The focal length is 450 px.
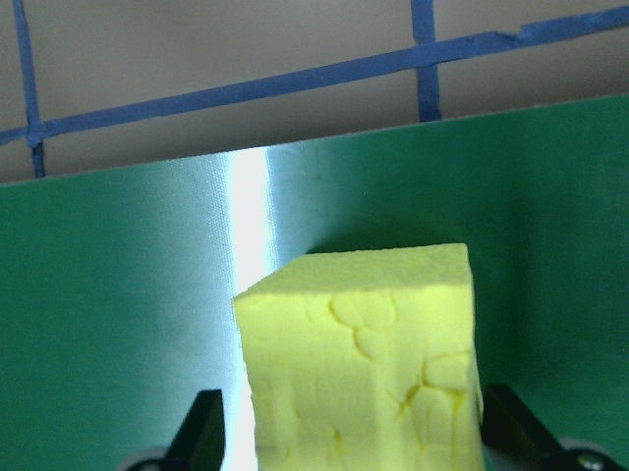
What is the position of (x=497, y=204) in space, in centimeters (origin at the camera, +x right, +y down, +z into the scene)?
(5.8, -1.0, 14.7)

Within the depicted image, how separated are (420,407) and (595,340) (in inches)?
2.96

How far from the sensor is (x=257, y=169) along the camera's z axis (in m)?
0.167

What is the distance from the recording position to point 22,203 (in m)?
0.198

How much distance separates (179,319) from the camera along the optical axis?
0.602ft

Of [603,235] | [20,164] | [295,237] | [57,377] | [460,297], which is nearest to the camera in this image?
[460,297]

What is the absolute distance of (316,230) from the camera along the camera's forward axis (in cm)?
16.4

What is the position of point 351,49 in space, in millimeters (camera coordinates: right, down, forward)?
(16, -90, 220)

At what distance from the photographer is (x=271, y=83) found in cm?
23.3

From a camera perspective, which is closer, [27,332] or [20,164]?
[27,332]

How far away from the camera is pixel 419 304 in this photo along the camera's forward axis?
4.02 inches

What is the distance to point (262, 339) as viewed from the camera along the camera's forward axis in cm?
11.3

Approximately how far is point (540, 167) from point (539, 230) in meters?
0.020

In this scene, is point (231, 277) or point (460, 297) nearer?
point (460, 297)

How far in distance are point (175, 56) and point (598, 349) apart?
237 mm

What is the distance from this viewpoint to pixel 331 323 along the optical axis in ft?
0.353

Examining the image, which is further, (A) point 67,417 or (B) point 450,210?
(A) point 67,417

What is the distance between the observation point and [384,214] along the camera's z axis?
15.7 centimetres

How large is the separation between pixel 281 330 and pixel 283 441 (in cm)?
2.9

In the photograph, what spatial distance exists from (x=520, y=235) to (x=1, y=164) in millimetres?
305

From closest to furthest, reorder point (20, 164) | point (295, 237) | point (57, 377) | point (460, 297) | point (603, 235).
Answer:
point (460, 297)
point (603, 235)
point (295, 237)
point (57, 377)
point (20, 164)

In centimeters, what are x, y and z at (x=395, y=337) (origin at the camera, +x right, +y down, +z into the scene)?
(1.8, 2.4, 10.4)

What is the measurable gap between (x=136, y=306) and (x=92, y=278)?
0.024 m
